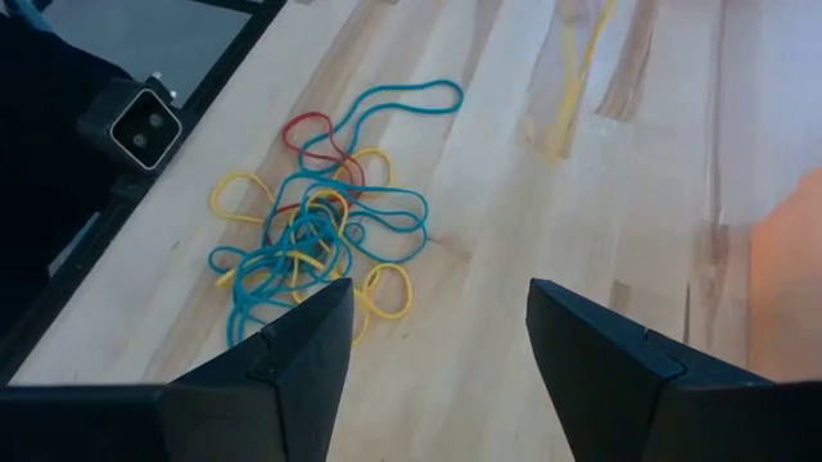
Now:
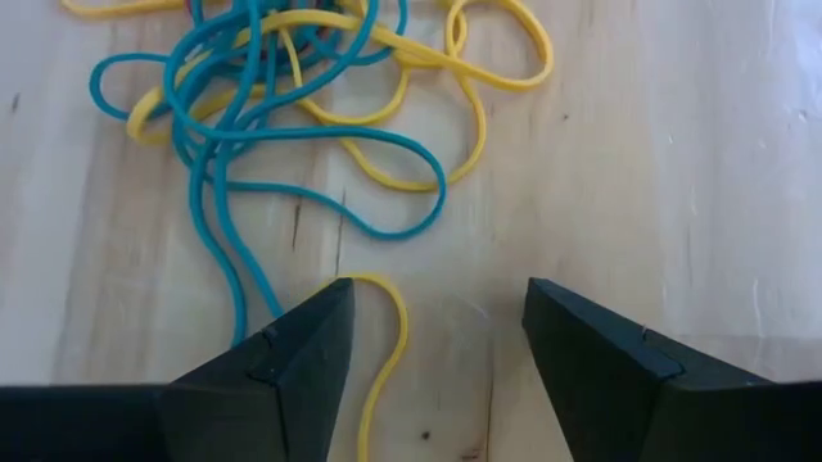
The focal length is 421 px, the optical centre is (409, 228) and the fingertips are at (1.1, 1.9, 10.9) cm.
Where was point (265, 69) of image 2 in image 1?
[283, 270]
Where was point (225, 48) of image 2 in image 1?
[270, 256]
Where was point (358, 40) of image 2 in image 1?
[324, 273]
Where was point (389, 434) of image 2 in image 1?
out of view
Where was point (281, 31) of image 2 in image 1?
[295, 258]
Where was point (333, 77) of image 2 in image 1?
[307, 288]
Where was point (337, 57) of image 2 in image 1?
[315, 277]
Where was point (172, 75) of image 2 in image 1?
[243, 263]
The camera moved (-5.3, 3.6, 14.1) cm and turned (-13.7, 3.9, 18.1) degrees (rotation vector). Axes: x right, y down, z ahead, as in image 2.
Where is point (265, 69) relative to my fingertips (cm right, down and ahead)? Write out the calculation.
Same point in image 1: (283, 270)
Lens distortion: small
Corrected for the turn = (283, 270) rotated by (13.7, -3.9, -18.1) degrees = (256, 213)
Disparity in y = 213 − 69 = 144 px
Pixels from centre = 213 − 228 = -15 px
Depth = (focal length × move down − pixels from centre × move ahead) ÷ disparity = (421 × 3.6 − (-15) × 14.1) ÷ 144 = (1515.6 − (-211.5)) ÷ 144 = 1727.1 ÷ 144 = 12.0 cm
Right of the camera = (x − centre x) × depth ÷ focal length = (265 − 409) × 12.0 ÷ 421 = -4.1 cm
Down from the camera = (y − centre y) × depth ÷ focal length = (69 − 228) × 12.0 ÷ 421 = -4.5 cm
Offset = (right, down, depth) − fingertips = (-4.1, -4.5, 12.0) − (1.1, 1.9, 10.9) = (-5.2, -6.4, 1.1) cm
Would closing now pinch that exact spot? no
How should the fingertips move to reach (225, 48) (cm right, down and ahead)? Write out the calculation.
Same point in image 1: (270, 256)
Lens distortion: small
Corrected for the turn = (270, 256) rotated by (13.7, -3.9, -18.1) degrees = (238, 204)
Disparity in y = 204 − 48 = 156 px
Pixels from centre = 204 − 228 = -24 px
Depth = (focal length × move down − pixels from centre × move ahead) ÷ disparity = (421 × 3.6 − (-24) × 14.1) ÷ 156 = (1515.6 − (-338.4)) ÷ 156 = 1854 ÷ 156 = 11.9 cm
Right of the camera = (x − centre x) × depth ÷ focal length = (225 − 409) × 11.9 ÷ 421 = -5.2 cm
Down from the camera = (y − centre y) × depth ÷ focal length = (48 − 228) × 11.9 ÷ 421 = -5.1 cm
Offset = (right, down, depth) − fingertips = (-5.2, -5.1, 11.9) − (1.1, 1.9, 10.9) = (-6.3, -7.0, 1.0) cm
Would closing now pinch that exact spot? no
